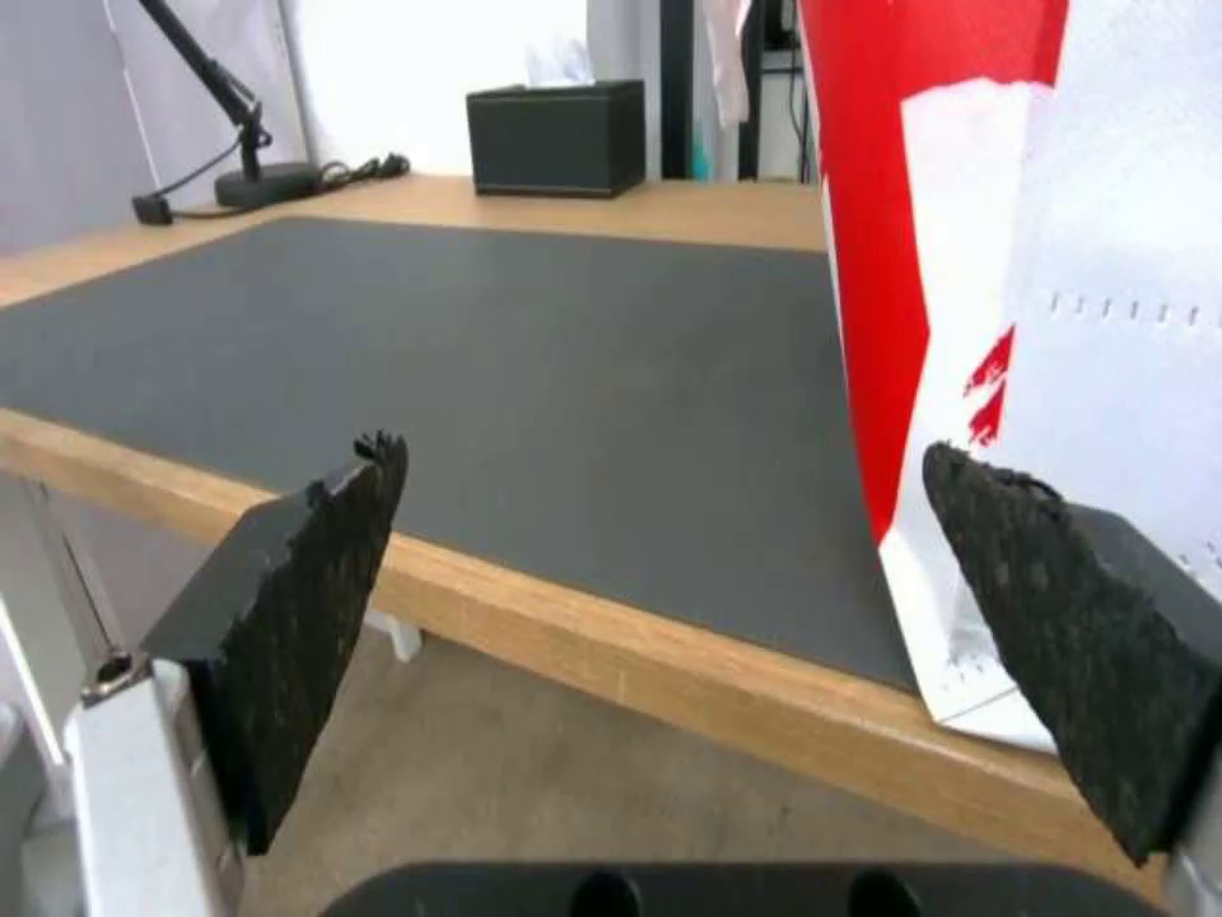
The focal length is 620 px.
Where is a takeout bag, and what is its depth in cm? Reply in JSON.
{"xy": [1082, 255], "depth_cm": 16.3}
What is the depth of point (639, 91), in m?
0.794
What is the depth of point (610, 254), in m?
0.594
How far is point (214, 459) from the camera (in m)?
0.370
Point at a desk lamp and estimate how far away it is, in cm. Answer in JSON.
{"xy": [250, 152], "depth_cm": 89.1}
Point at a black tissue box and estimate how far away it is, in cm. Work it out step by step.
Location: (556, 138)
Opposite edges: (470, 144), (645, 138)
Span in pixels = sqrt((645 - 470)^2 + (144 - 138)^2) = 175 px
Physical span ≈ 23.0 cm
Depth = focal length * physical span / span in pixels = 620 * 23.0 / 175 = 81.5 cm
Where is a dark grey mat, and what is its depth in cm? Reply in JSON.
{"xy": [485, 357], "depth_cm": 44.1}
